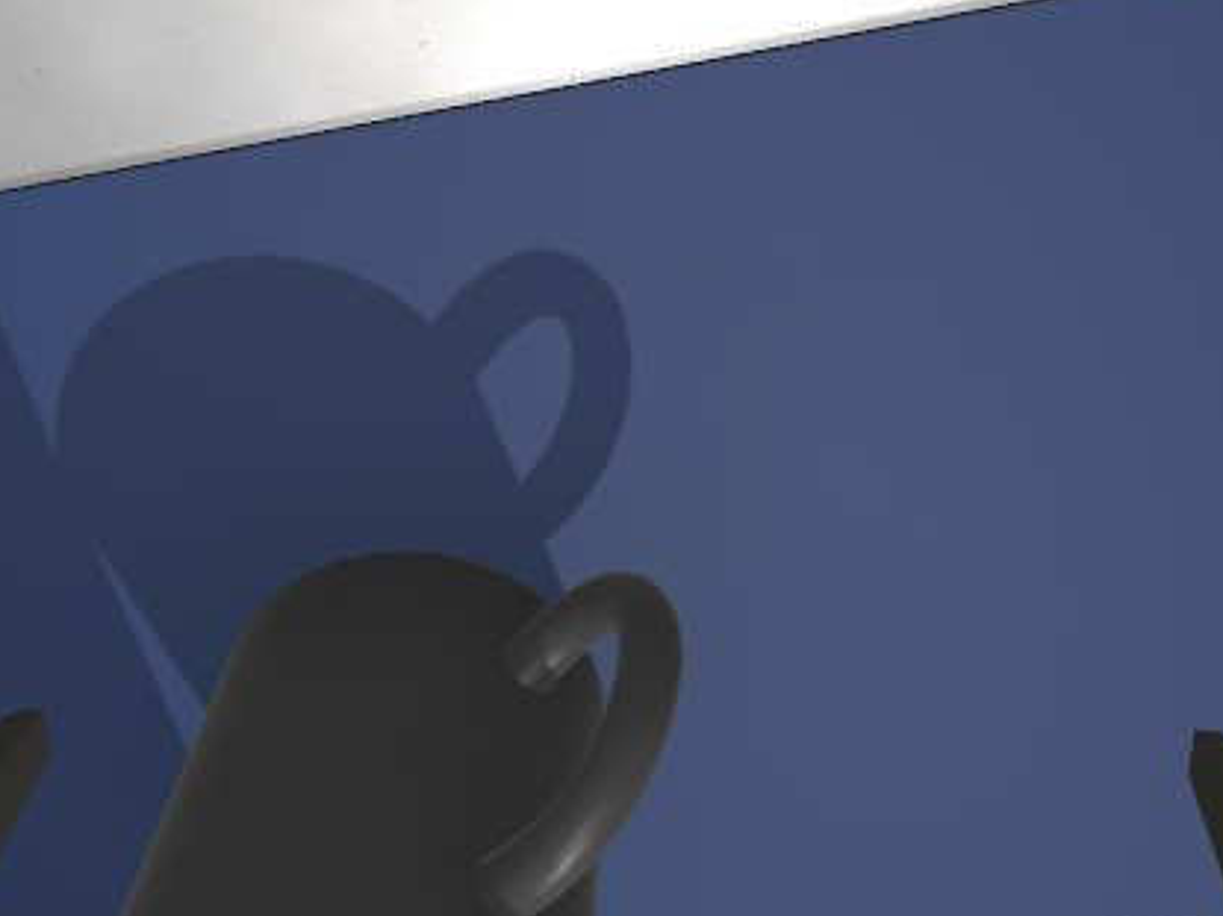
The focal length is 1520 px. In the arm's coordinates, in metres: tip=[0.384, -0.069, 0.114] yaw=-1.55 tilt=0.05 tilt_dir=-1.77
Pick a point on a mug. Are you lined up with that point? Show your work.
Mug: pixel (411, 773)
Spot straight below the gripper: (633, 198)
Error right in the picture: about -0.033 m
Error up in the picture: about -0.070 m
Picture right, in the arm's axes = (cos(yaw), sin(yaw)) = (cos(-1.55), sin(-1.55)) = (0.021, -1.000)
Picture up, in the arm's axes = (-sin(yaw), cos(yaw)) = (1.000, 0.021)
Move = error right * picture right + error up * picture up = -0.033 * (0.021, -1.000) + (-0.070) * (1.000, 0.021) = (-0.071, 0.032) m
Target = tip + move = (0.384, -0.069) + (-0.071, 0.032) = (0.313, -0.037) m
Distance to move = sqrt((-0.071)^2 + 0.032^2) = 0.078 m
Lined up (within 0.02 m)? 0.078 >= 0.02, so no
